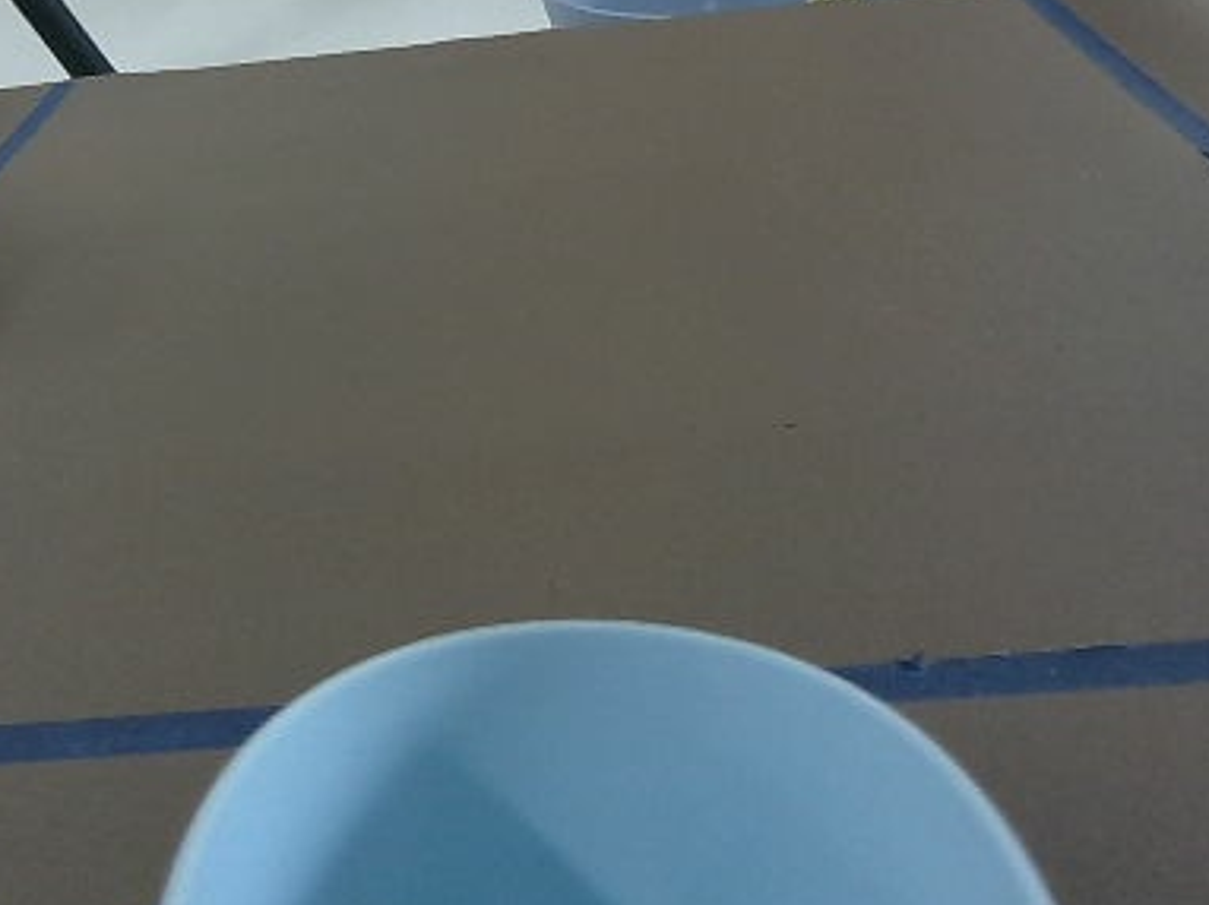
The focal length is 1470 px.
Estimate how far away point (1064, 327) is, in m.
0.35
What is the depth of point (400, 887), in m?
0.18
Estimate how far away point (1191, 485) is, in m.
0.29
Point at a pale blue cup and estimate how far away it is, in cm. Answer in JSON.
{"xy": [697, 874], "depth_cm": 18.0}
